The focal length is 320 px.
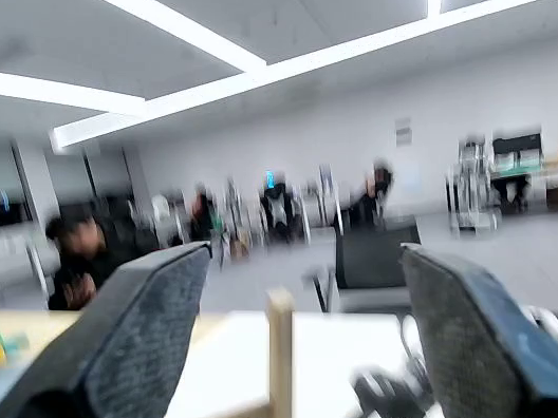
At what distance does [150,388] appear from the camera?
6.5 centimetres

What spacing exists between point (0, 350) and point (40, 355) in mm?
1135

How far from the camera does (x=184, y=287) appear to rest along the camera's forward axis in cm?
8.0

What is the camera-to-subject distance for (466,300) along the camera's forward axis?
0.060m

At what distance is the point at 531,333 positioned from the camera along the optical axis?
0.169 feet

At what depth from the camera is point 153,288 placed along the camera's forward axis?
0.068 m

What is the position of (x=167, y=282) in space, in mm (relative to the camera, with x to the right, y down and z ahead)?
(-25, 17, 73)

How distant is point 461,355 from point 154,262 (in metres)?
0.068

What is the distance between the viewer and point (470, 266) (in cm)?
6.8

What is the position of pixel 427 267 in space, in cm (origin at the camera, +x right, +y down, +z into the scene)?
(3.7, 1.4, 7.6)

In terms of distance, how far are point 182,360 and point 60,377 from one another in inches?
1.17

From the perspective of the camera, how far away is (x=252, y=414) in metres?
0.265

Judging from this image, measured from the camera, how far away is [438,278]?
0.071 m

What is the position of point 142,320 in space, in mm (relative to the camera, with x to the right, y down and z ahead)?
(-27, 22, 64)

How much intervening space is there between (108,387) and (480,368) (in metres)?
0.065

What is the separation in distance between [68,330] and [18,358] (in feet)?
3.563

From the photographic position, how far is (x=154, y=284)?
6.8 centimetres

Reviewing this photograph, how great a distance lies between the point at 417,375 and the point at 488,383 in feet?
1.039
